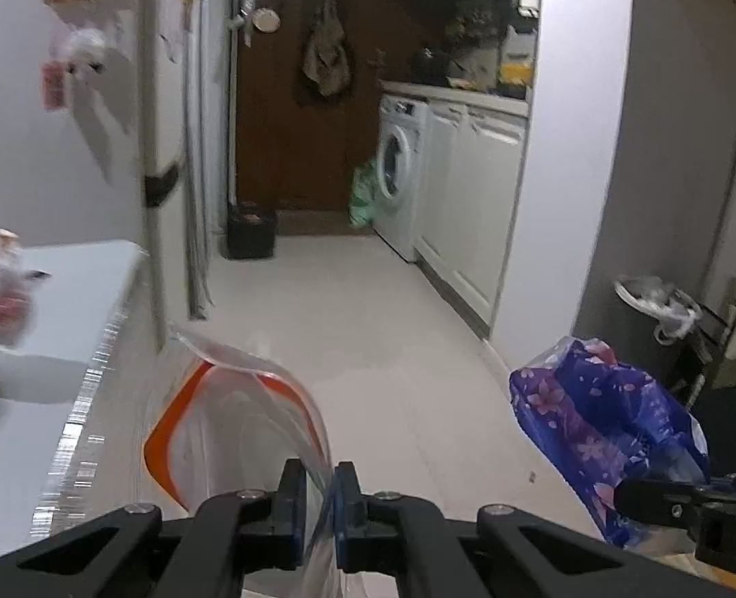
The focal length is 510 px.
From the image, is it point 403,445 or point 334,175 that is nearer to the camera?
point 403,445

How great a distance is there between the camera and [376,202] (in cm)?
296.9

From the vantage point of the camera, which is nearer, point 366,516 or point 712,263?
point 366,516

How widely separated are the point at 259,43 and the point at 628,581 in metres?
3.09

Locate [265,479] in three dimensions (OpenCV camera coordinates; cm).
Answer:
(-2.8, 5.0, 13.5)

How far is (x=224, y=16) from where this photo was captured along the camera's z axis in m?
2.37

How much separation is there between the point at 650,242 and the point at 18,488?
1385mm

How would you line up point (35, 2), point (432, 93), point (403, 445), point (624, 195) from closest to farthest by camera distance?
point (35, 2) < point (624, 195) < point (403, 445) < point (432, 93)

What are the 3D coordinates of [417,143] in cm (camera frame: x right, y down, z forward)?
(24.3, -75.0, 237.3)

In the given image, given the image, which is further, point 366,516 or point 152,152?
point 152,152

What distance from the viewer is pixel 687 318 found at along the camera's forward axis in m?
1.04

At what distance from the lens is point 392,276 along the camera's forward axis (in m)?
2.46

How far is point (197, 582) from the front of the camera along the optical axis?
0.206ft

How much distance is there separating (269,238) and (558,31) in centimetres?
168.4

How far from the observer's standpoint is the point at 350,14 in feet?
9.03

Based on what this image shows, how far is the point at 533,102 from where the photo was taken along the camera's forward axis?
1427 millimetres

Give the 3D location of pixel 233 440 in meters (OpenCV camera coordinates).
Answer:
(-0.038, 0.040, 0.136)

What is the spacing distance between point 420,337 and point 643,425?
1.74 metres

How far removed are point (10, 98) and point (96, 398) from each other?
0.90 m

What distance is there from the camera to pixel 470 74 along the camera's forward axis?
2.77 meters

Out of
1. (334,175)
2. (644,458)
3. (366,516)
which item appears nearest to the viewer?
(366,516)

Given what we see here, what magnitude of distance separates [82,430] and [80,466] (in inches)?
0.88

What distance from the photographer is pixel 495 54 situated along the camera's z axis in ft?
8.08
